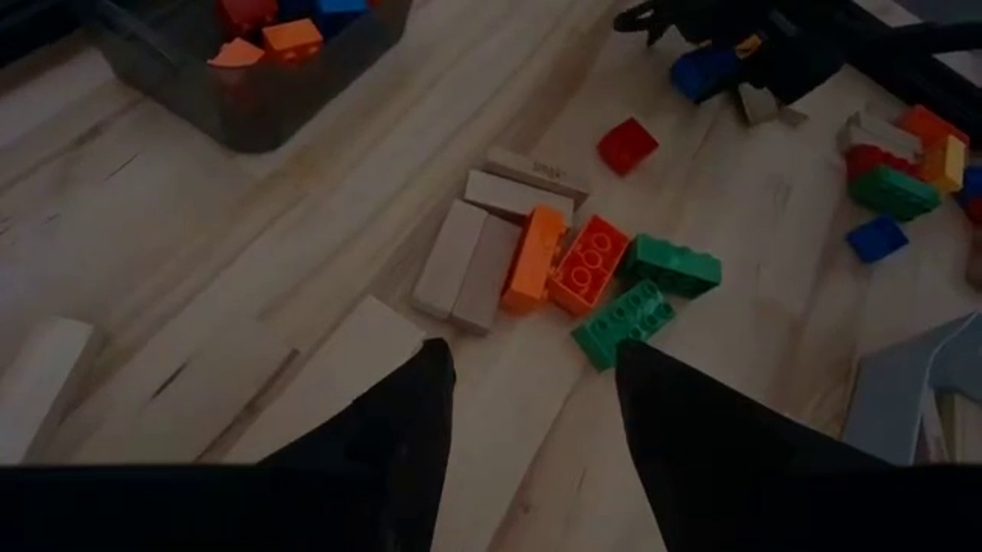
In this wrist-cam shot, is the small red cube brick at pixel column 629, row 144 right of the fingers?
Yep

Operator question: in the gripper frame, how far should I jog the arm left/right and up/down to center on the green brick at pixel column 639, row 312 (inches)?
right by 3.3 / down by 2.9

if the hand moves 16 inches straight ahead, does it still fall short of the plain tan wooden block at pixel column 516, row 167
Nope

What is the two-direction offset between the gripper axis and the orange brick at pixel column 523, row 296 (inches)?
right by 0.3 / down by 2.1

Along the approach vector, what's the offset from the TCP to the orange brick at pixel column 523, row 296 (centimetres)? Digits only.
17.8

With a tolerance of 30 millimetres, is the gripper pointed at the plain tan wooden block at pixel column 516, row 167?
Yep

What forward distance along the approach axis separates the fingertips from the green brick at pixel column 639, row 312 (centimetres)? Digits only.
19.9

